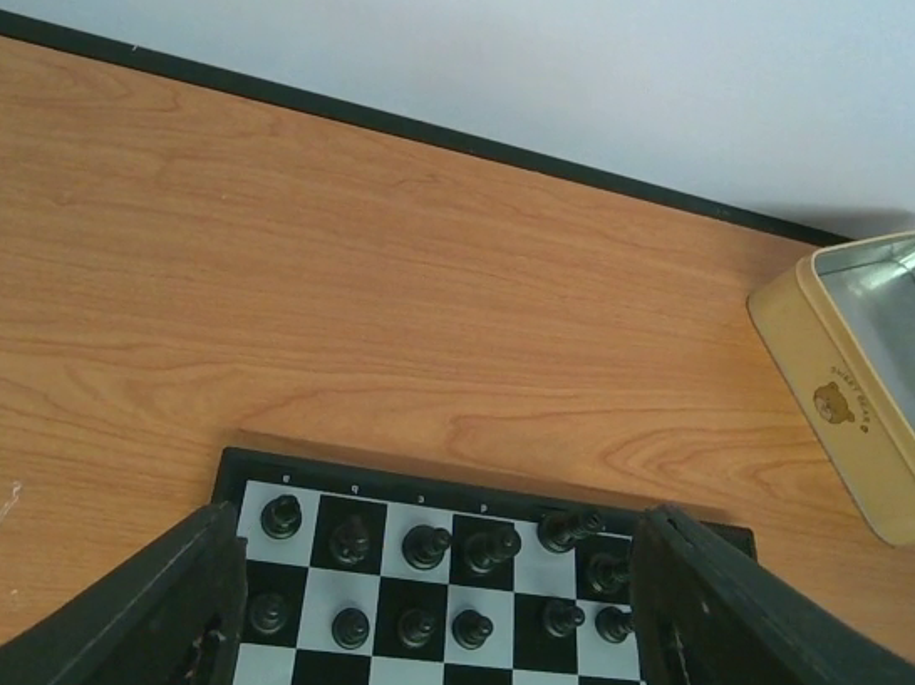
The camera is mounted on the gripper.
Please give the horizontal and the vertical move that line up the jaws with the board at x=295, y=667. Left: 5.7 cm and down: 16.8 cm.
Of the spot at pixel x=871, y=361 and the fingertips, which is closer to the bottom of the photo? The fingertips.
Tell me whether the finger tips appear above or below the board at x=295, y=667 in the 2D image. Above.
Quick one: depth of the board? 26.1 cm.
